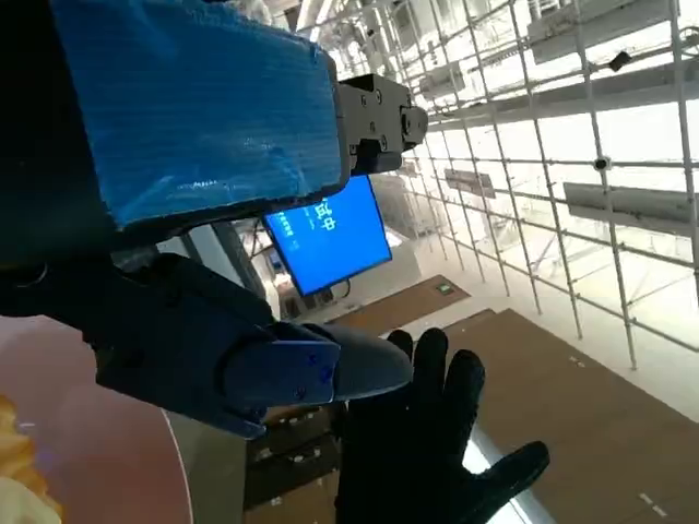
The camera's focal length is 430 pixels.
The segment joining pixel (581, 280) and the bowl at (98, 438) has a length of 365 cm.
Checking pixel (591, 140) against the bowl at (98, 438), the one with less depth is the bowl at (98, 438).
Measured from the camera, pixel (372, 317) is 431 cm away.
The depth of pixel (426, 51) exceeds that of pixel (581, 280) by 64 cm.
The direct distance between pixel (331, 471) and pixel (591, 140) works out to 261 cm.
Pixel (523, 82) lies at roughly 307 cm from the camera.
The distance between the camera and pixel (331, 471) comes out to 254 cm.
The z-distance from the camera to pixel (512, 277) is 407 cm.
